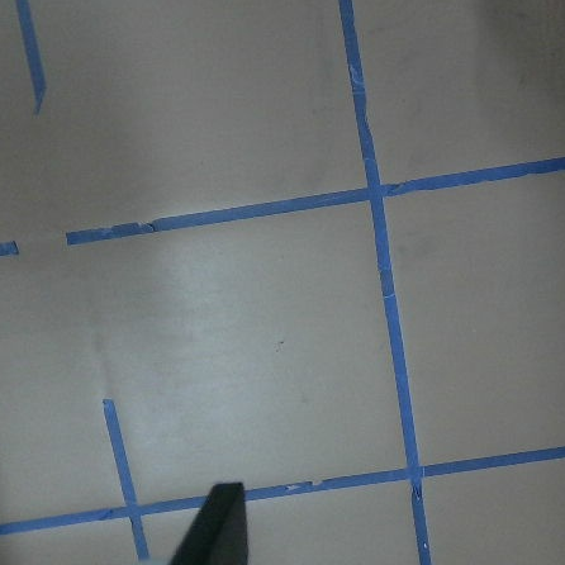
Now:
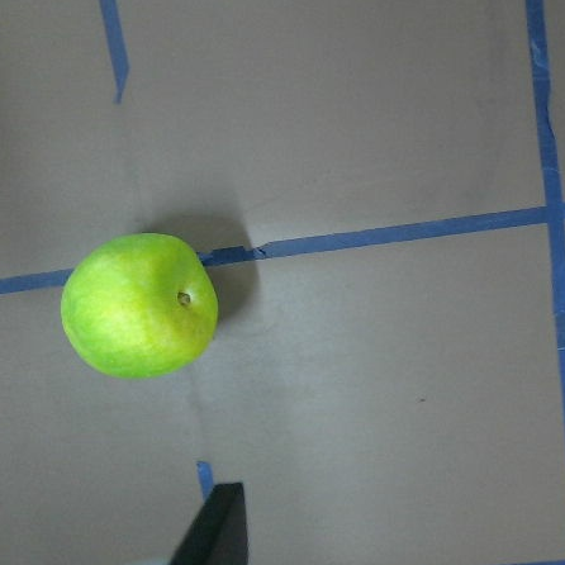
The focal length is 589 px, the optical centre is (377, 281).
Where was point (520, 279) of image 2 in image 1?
[351, 244]
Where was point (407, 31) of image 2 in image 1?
[257, 57]
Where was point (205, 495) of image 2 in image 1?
[110, 428]
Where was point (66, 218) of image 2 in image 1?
out of view
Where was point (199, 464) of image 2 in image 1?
[104, 401]
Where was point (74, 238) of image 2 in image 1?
[1, 218]
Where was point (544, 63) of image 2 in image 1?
[359, 81]
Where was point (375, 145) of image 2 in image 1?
[237, 142]
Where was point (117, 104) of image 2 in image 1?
[35, 112]
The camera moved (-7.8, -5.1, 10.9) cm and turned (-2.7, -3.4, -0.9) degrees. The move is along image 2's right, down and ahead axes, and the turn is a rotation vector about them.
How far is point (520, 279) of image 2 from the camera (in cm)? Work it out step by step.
In image 1: (351, 244)
Lens distortion: small
With the camera's turn undone = (351, 244) rotated by (2.7, 3.4, 0.9) degrees = (387, 216)
Parallax in x = 387 − 520 = -133 px
Pixels from centre = 387 − 377 = 10 px
Depth = (focal length × move right − pixels from centre × move ahead) / parallax = (589 × (-7.8) − 10 × 10.9) / (-133) = (-4594.2 − 109) / (-133) = -4703.2 / (-133) = 35.4 cm
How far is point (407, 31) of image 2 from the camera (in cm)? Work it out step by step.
In image 1: (257, 57)
Lens distortion: small
With the camera's turn undone = (257, 57) rotated by (2.7, 3.4, 0.9) degrees = (295, 25)
Parallax in x = 295 − 407 = -112 px
Pixels from centre = 295 − 377 = -82 px
Depth = (focal length × move right − pixels from centre × move ahead) / parallax = (589 × (-7.8) − (-82) × 10.9) / (-112) = (-4594.2 − (-893.8)) / (-112) = -3700.4 / (-112) = 33.0 cm
